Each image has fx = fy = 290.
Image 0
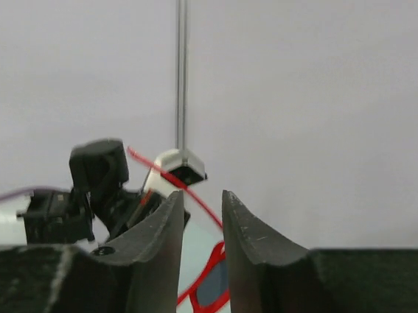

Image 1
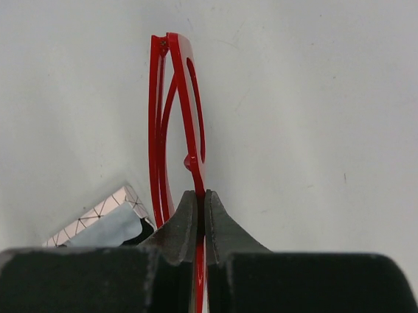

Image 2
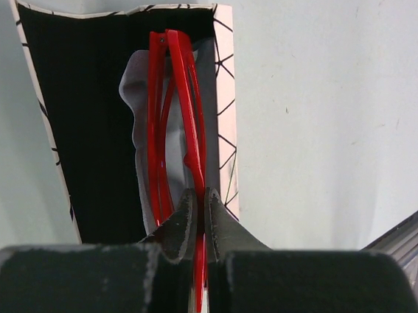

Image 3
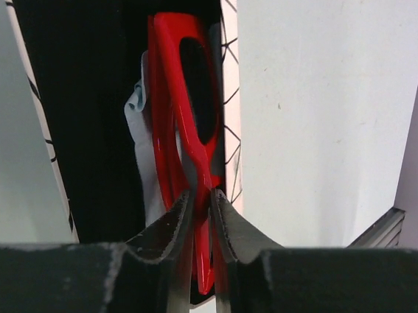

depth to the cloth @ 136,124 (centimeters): 13
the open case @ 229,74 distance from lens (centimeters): 14
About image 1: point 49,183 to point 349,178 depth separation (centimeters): 10
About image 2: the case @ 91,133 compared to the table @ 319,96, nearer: case
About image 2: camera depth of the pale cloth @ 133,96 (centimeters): 15
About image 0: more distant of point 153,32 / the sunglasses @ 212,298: point 153,32
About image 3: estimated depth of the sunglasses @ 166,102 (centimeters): 12
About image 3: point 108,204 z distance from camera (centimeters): 14
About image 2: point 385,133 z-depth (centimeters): 35
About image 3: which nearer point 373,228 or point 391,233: point 373,228
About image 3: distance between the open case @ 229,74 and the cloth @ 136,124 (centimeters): 5
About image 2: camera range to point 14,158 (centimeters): 13
